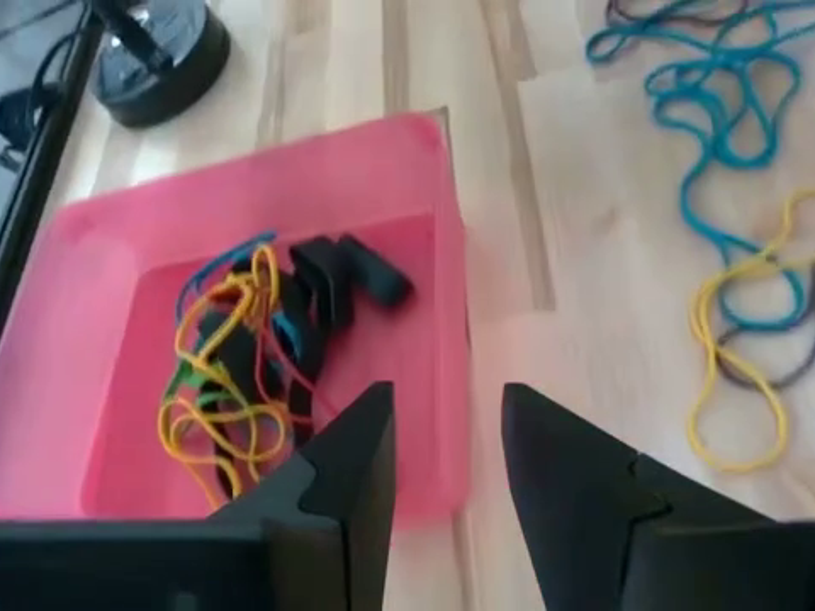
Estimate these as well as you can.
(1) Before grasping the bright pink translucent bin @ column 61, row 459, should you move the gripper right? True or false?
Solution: false
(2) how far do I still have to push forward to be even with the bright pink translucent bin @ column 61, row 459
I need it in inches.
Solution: I'd say 6.6 in.
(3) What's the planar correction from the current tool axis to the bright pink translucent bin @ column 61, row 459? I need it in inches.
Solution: Go 8.0 in to the left and 5.2 in down.
